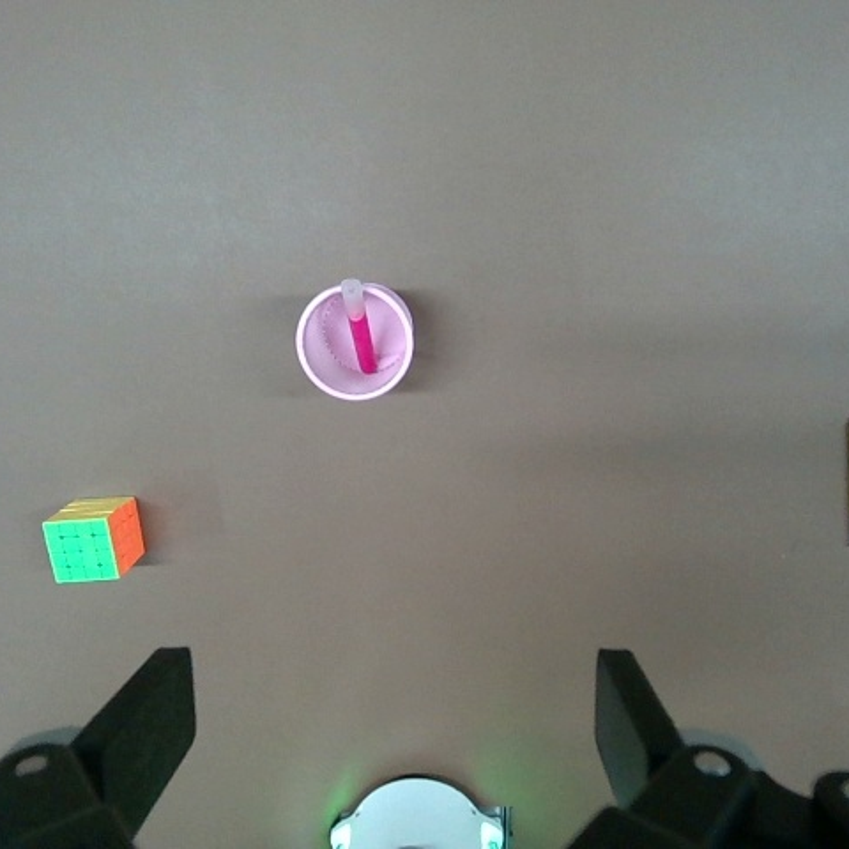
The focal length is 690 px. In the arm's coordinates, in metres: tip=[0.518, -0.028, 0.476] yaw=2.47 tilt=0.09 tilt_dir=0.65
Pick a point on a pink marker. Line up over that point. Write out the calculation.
Pink marker: at (352, 287)
Spot straight below the gripper: (439, 406)
Gap right in the image ≈ -0.060 m
Gap up in the image ≈ 0.107 m
Image right, in the arm's axes = (cos(yaw), sin(yaw)) = (cos(2.47), sin(2.47)) = (-0.783, 0.622)
Image up, in the arm's axes = (-sin(yaw), cos(yaw)) = (-0.622, -0.783)
Move = gap right × image right + gap up × image up = -0.060 × (-0.783, 0.622) + 0.107 × (-0.622, -0.783) = (-0.020, -0.121) m
Goal = tip + move = (0.518, -0.028) + (-0.020, -0.121) = (0.498, -0.149) m
Distance to move = √((-0.020)² + (-0.121)²) = 0.123 m
Already lined up (within 0.02 m)? 0.123 ≥ 0.02, so no
